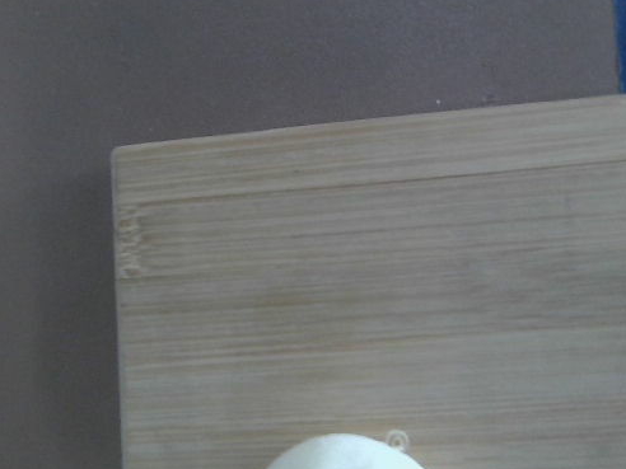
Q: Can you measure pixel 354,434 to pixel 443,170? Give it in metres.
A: 0.081 metres.
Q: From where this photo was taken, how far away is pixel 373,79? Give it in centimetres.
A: 19.5 centimetres.
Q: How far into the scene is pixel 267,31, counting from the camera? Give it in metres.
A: 0.200 metres.
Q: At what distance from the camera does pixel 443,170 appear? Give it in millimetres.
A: 173 millimetres.
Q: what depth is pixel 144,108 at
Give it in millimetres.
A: 201 millimetres.
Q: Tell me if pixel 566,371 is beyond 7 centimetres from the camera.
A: Yes.
